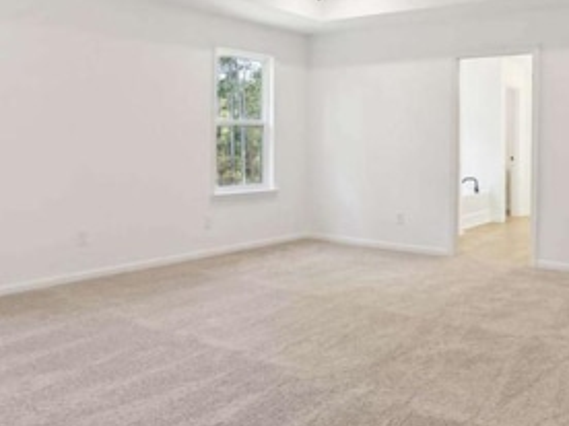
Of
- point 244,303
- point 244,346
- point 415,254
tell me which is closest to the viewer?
point 244,346

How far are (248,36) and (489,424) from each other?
16.1 feet

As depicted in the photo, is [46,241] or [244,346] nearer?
[244,346]

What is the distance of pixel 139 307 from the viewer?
4.37 metres

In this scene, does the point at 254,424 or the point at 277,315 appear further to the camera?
the point at 277,315

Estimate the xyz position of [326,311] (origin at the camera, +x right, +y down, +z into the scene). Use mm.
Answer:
(293, 671, 4330)

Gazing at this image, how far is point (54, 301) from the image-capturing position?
178 inches

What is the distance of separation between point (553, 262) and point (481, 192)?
329 cm

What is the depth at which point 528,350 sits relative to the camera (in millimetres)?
3554

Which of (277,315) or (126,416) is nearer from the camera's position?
(126,416)

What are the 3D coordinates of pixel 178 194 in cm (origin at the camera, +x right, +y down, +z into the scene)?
(-103, -20, 590)

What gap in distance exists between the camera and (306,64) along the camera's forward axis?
730 centimetres

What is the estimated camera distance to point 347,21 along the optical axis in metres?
6.32

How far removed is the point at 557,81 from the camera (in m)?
5.61

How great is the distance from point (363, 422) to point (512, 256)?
432 cm

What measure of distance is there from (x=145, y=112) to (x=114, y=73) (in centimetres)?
47

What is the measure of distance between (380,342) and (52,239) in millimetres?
2806

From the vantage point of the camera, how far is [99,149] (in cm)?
520

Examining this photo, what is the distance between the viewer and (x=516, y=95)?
9.86 meters

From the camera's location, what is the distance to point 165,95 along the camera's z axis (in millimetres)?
5683

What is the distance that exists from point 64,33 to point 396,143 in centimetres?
365

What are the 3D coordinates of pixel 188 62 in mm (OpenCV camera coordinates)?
(-946, -1496, 5865)

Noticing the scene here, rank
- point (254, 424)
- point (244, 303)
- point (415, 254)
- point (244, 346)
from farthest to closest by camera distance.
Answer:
point (415, 254), point (244, 303), point (244, 346), point (254, 424)
